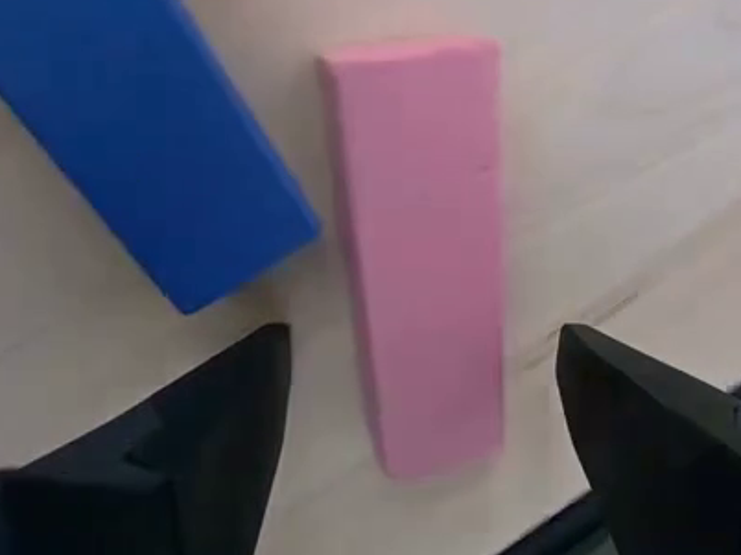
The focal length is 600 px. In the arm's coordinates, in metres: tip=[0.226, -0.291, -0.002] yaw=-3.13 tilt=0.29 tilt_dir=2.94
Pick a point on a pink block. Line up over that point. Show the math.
Pink block: at (419, 246)
Where the gripper would land: (431, 354)
Gap right in the image: about -0.005 m
Gap up in the image: about 0.023 m
Image right, in the arm's axes = (cos(yaw), sin(yaw)) = (cos(-3.13), sin(-3.13)) = (-1.000, -0.012)
Image up, in the arm's axes = (-sin(yaw), cos(yaw)) = (0.012, -1.000)
Move = gap right * image right + gap up * image up = -0.005 * (-1.000, -0.012) + 0.023 * (0.012, -1.000) = (0.005, -0.023) m
Target = tip + move = (0.226, -0.291) + (0.005, -0.023) = (0.231, -0.314) m
Length of the move = sqrt(0.005^2 + (-0.023)^2) = 0.024 m
Already lined up (within 0.02 m)? 0.024 >= 0.02, so no
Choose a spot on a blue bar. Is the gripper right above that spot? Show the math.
Blue bar: at (87, 89)
Where the gripper would land: (431, 354)
Gap right in the image: about -0.048 m
Gap up in the image: about 0.051 m
Image right, in the arm's axes = (cos(yaw), sin(yaw)) = (cos(-3.13), sin(-3.13)) = (-1.000, -0.012)
Image up, in the arm's axes = (-sin(yaw), cos(yaw)) = (0.012, -1.000)
Move = gap right * image right + gap up * image up = -0.048 * (-1.000, -0.012) + 0.051 * (0.012, -1.000) = (0.049, -0.050) m
Target = tip + move = (0.226, -0.291) + (0.049, -0.050) = (0.275, -0.341) m
Length of the move = sqrt(0.049^2 + (-0.050)^2) = 0.070 m
Lined up (within 0.02 m)? 0.070 >= 0.02, so no
